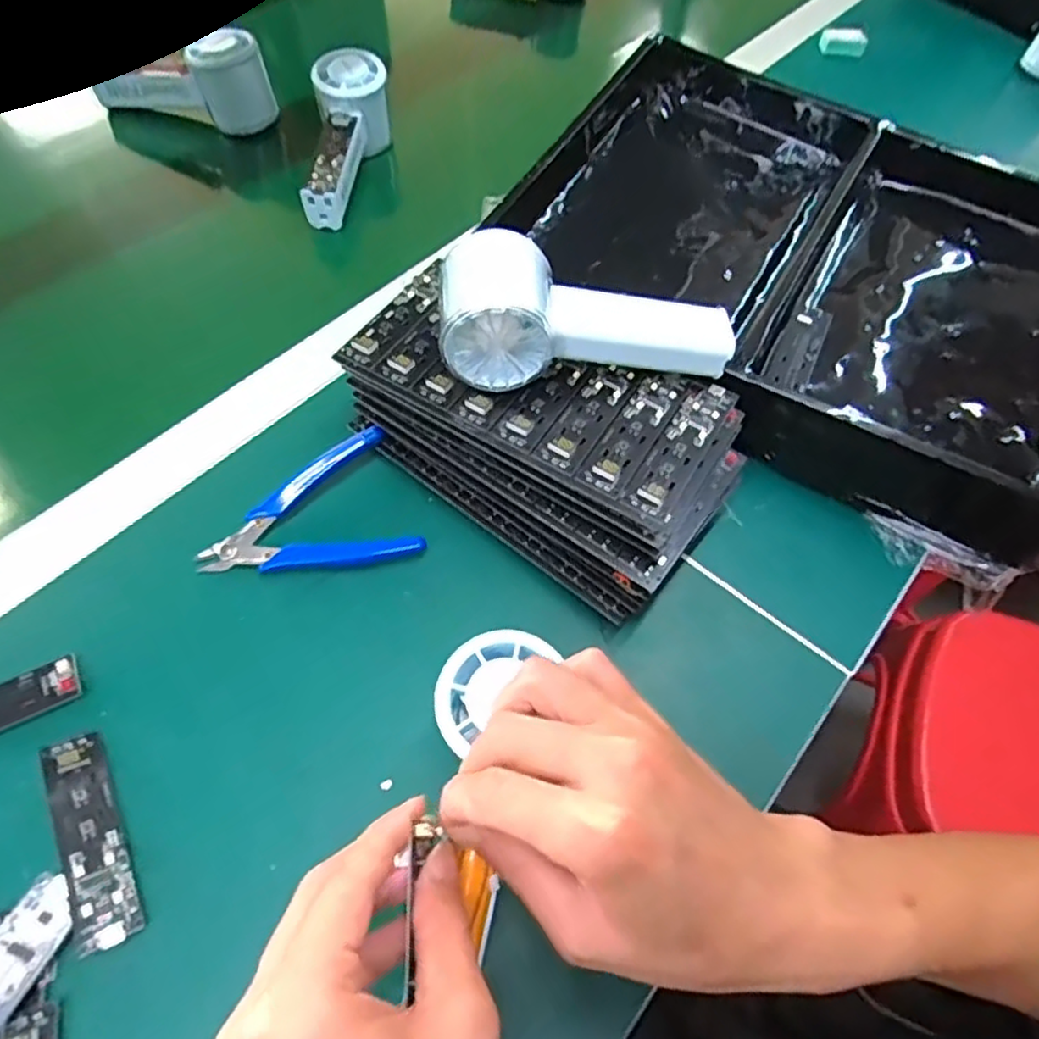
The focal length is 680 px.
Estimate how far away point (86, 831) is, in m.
0.291
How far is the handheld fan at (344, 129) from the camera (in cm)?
54.7
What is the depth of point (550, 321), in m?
0.316
